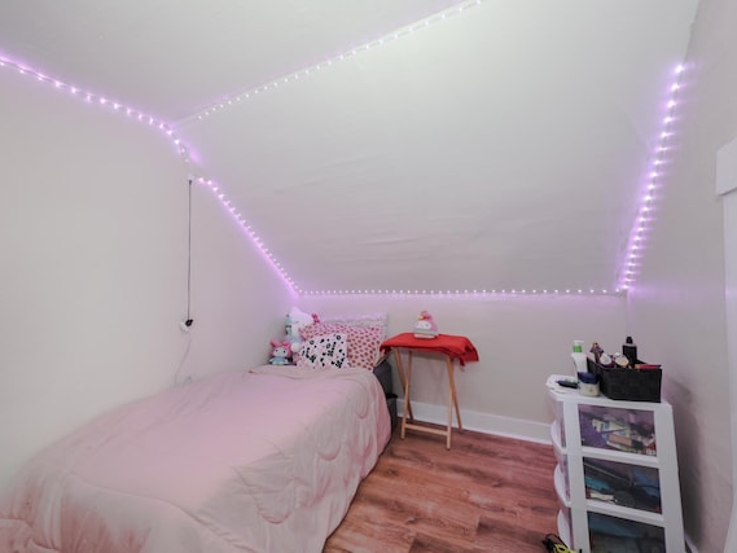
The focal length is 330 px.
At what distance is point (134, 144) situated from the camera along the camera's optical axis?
198 centimetres

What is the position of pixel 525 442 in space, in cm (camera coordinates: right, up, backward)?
(118, -126, -257)

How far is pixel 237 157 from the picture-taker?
2.18 m

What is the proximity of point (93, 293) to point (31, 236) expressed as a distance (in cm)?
38

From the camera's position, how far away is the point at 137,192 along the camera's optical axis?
78.5 inches

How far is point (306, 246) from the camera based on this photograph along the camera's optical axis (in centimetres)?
284

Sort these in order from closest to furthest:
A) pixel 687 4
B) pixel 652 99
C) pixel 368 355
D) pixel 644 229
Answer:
pixel 687 4, pixel 652 99, pixel 644 229, pixel 368 355

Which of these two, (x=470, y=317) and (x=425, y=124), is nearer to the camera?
(x=425, y=124)

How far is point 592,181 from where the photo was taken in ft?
6.13

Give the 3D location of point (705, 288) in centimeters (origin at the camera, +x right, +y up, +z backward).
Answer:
(129, -4, -133)

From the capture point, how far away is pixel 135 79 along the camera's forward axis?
161 cm

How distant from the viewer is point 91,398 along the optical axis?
1.72 meters

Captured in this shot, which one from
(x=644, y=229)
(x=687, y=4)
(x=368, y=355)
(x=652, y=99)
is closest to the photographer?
(x=687, y=4)

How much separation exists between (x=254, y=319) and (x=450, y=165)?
2023 millimetres

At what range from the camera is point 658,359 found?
5.93 ft

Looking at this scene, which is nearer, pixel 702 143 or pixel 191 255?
pixel 702 143

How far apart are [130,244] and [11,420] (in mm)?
995

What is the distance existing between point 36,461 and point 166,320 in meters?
0.93

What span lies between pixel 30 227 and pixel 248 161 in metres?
1.17

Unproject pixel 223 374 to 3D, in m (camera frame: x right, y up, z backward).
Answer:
(-1.06, -0.71, -2.37)

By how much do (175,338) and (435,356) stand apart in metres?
2.03

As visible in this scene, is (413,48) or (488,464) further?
(488,464)

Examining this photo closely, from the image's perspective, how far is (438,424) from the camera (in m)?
2.87
